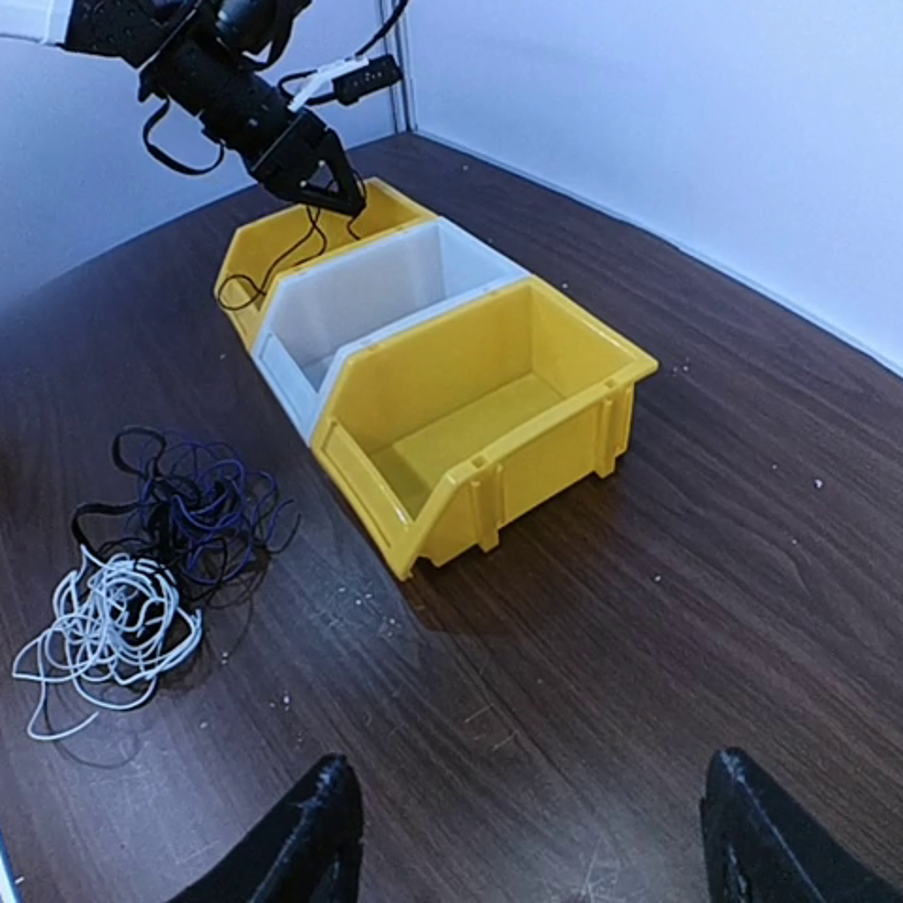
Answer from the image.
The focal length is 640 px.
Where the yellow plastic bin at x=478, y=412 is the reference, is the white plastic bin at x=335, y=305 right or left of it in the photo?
Left

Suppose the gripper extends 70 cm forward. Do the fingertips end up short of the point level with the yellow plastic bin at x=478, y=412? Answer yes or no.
No

